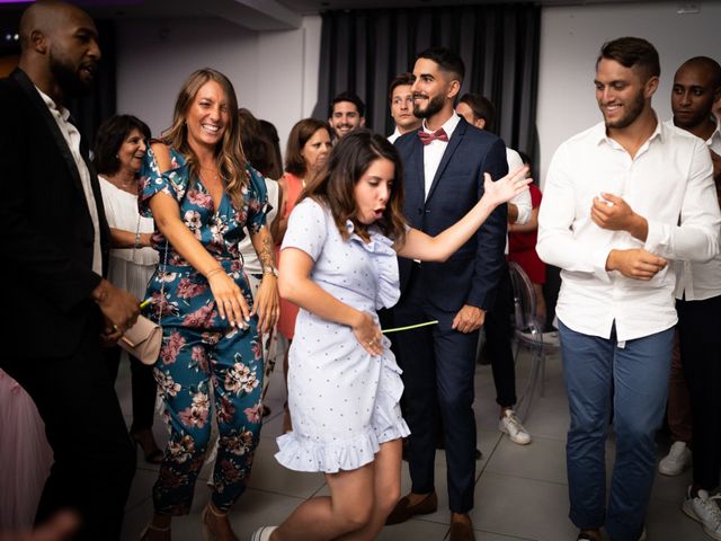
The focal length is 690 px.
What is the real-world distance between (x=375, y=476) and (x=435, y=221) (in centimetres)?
103

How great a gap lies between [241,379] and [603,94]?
1577mm

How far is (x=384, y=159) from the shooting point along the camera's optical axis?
204cm

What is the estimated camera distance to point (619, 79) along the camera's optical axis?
7.63 feet

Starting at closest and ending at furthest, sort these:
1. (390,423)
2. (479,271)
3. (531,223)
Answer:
1. (390,423)
2. (479,271)
3. (531,223)

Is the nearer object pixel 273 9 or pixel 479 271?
pixel 479 271

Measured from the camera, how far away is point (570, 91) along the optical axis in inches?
253

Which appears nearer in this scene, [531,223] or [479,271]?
[479,271]

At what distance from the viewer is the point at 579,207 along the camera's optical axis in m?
2.49

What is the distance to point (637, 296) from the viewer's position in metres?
2.37

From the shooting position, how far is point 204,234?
2312 millimetres

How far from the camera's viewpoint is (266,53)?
728 centimetres

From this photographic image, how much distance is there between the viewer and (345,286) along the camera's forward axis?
2.06 meters

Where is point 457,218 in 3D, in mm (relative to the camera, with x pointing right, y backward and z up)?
(376, -2682, 202)

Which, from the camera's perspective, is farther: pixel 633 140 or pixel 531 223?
pixel 531 223

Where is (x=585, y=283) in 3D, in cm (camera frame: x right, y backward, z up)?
(80, -246, -5)

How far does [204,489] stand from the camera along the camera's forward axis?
121 inches

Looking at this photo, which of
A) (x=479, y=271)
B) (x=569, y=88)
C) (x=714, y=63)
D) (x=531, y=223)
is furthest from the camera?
(x=569, y=88)

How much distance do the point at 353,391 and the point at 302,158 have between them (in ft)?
6.61

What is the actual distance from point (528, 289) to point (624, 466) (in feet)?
5.27

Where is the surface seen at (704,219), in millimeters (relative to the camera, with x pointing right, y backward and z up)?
(1159, -2340, 173)

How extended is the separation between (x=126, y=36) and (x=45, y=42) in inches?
254

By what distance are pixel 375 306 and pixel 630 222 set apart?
33.8 inches
